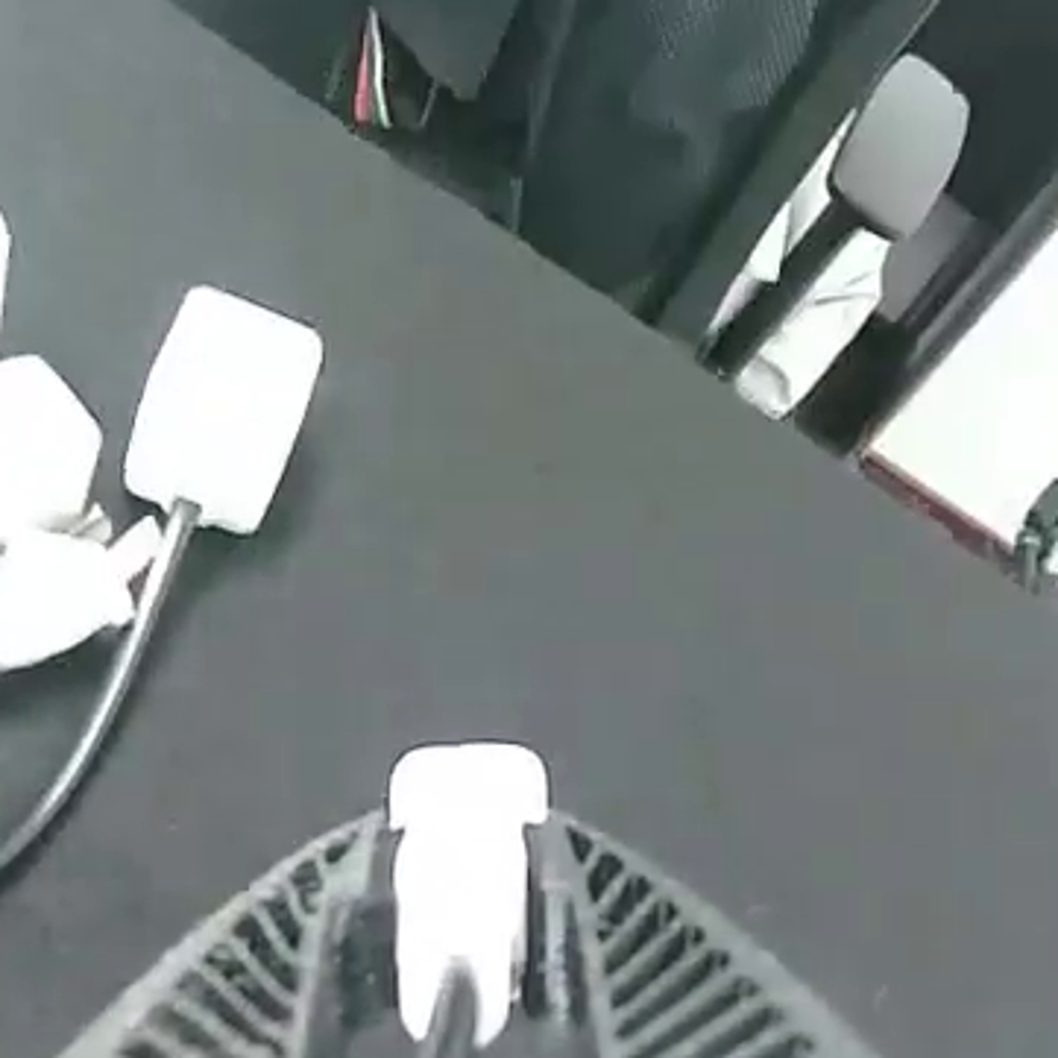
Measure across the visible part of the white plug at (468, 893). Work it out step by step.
True span ≈ 1.2 cm
Endpoints: (394, 893), (526, 893)
Apparent span = 526 - 394 = 132 px
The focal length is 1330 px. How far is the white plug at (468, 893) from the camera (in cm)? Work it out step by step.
Distance = focal length * true span / apparent span = 1330 * 1.2 / 132 = 12.1 cm
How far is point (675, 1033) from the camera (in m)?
0.100
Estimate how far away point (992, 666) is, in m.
0.369
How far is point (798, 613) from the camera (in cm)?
34.4
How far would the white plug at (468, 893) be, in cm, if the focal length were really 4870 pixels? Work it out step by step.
Distance = focal length * true span / apparent span = 4870 * 1.2 / 132 = 44.3 cm
